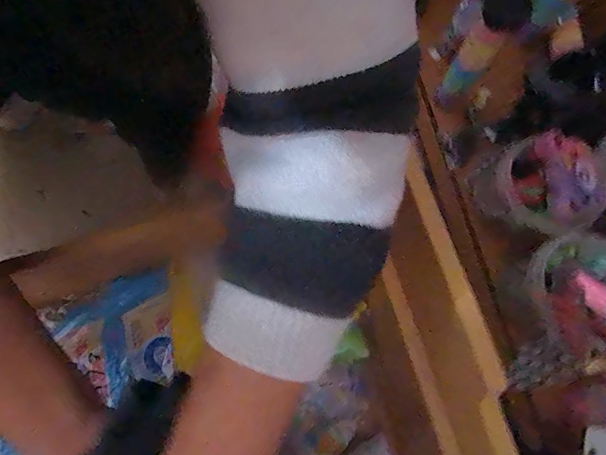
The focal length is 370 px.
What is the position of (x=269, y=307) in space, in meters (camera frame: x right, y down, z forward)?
(-0.018, 0.041, 0.186)

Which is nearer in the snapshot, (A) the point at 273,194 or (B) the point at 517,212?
(A) the point at 273,194

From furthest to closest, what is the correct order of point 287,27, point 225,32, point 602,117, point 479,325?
point 602,117
point 479,325
point 225,32
point 287,27

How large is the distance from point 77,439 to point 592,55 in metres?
0.790

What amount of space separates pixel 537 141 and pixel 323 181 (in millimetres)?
388

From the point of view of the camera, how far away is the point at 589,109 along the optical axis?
59.5cm

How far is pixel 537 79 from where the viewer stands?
2.139ft

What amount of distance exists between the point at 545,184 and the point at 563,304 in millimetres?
141

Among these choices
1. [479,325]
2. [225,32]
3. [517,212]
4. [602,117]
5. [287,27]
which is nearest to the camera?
[287,27]

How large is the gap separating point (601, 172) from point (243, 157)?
472 mm

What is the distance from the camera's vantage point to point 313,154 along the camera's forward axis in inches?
7.17

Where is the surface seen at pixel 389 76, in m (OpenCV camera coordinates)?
(0.041, -0.073, 0.179)

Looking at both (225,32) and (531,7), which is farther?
(531,7)

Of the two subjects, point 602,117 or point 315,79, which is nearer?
point 315,79

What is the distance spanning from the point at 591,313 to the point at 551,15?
0.469 meters

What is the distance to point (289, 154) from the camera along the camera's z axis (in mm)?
188

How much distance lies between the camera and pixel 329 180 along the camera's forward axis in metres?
0.182

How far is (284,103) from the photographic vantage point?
17.9 cm

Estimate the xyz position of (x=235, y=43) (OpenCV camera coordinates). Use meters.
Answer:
(-0.034, -0.091, 0.181)

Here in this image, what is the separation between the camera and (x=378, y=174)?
18.9cm

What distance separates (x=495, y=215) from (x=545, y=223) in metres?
0.054

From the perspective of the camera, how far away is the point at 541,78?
2.114 ft

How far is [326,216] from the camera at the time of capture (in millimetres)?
184
